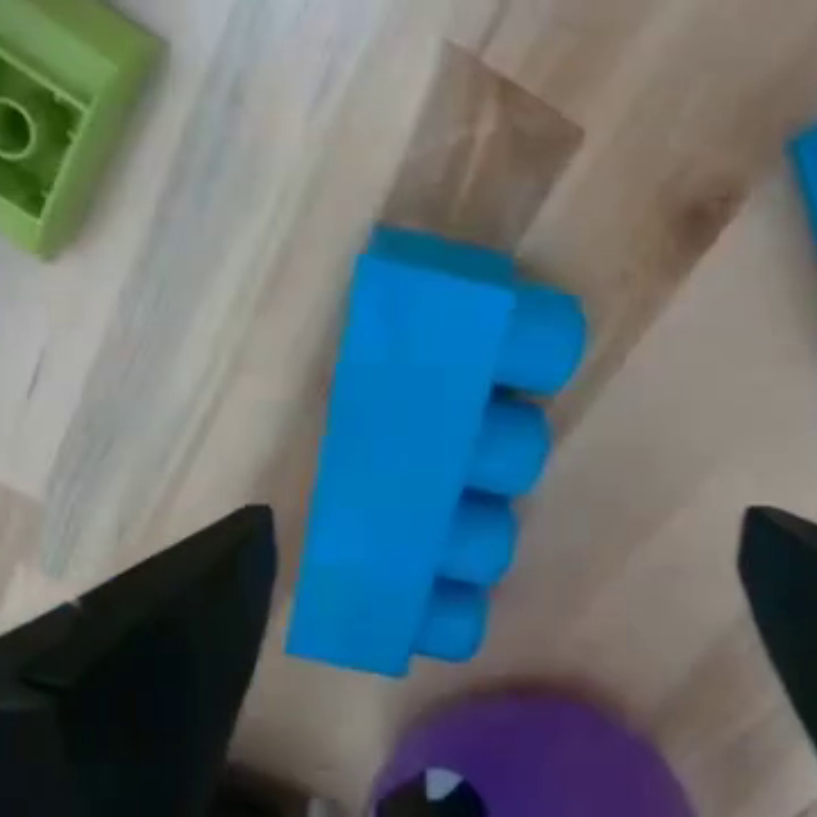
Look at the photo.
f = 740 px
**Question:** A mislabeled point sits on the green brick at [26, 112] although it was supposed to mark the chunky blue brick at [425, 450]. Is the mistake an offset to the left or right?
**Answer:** left

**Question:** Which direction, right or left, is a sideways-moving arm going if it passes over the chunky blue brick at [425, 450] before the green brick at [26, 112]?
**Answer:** left

